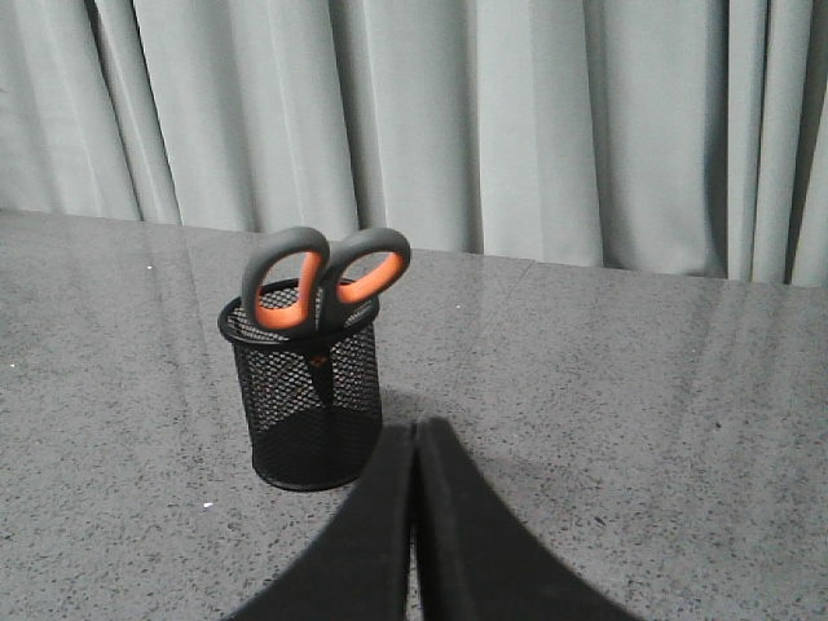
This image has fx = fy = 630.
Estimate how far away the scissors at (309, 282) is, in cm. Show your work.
True size ≈ 6.9 cm
Opposite edges: (242, 282), (391, 284)
Apparent size = √((391 − 242)² + (284 − 282)²) = 149 px
Depth = focal length × true size ÷ apparent size = 630 × 6.9 ÷ 149 = 29.2 cm
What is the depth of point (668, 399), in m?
0.424
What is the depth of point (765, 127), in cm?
55.6
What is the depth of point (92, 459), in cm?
39.7
